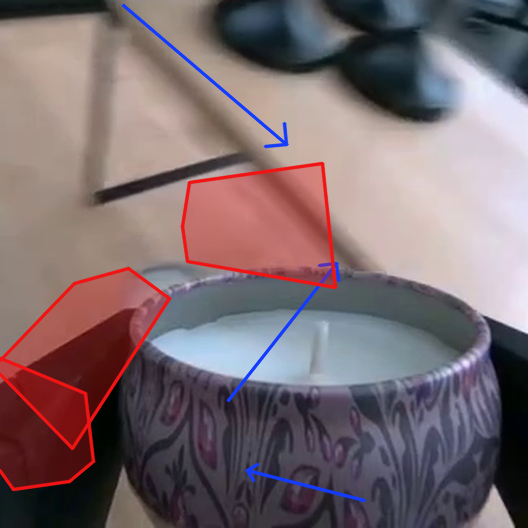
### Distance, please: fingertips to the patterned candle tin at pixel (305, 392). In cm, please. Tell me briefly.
5 cm, roughly.

